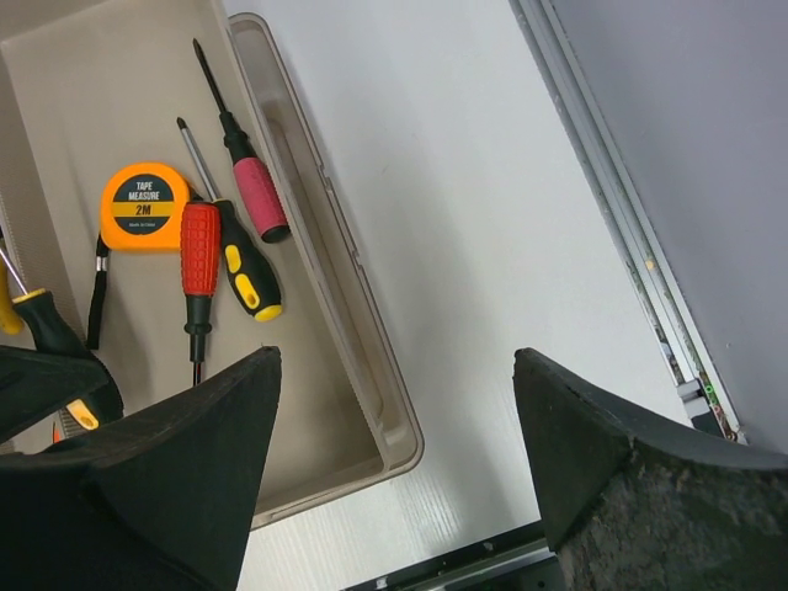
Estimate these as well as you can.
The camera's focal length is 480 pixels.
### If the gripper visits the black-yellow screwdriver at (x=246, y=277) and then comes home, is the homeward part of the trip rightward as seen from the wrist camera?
Yes.

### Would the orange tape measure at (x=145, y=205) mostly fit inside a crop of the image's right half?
No.

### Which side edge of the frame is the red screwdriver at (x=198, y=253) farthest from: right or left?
Right.

